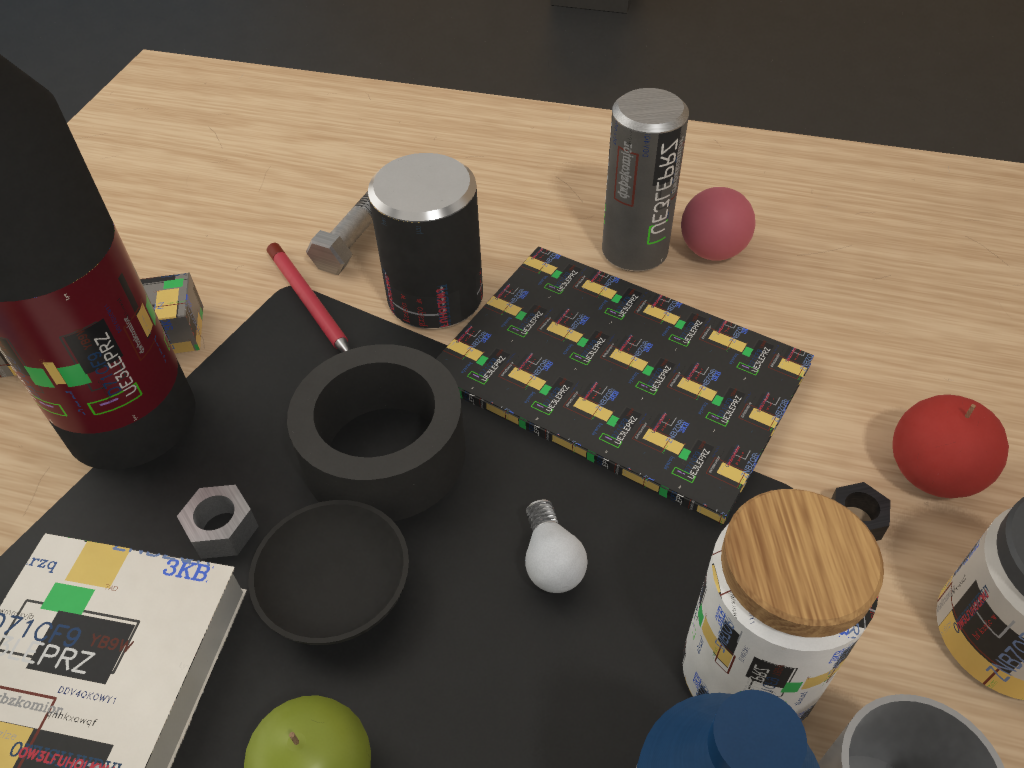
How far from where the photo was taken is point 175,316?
2.039 ft

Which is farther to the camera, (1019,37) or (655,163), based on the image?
(1019,37)

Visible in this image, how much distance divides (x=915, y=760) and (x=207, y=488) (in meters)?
0.421

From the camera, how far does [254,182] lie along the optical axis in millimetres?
781

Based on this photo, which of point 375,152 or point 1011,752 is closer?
point 1011,752

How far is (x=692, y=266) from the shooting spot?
2.288 feet

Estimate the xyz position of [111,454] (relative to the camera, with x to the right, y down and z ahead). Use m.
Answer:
(-0.259, 0.046, 0.568)

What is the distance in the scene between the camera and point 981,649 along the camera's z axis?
458mm

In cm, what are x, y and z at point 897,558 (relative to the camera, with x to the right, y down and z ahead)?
(23.2, 10.5, 52.7)

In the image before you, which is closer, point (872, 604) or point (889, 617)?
point (872, 604)

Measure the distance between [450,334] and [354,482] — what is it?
175mm

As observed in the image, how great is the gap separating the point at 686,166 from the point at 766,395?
0.900 ft

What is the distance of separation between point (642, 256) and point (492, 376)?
0.161 metres

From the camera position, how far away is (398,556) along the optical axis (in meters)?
0.516

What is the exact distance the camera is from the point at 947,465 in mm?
516

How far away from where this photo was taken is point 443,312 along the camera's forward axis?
0.642 m

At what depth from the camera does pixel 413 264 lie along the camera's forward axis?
605 mm
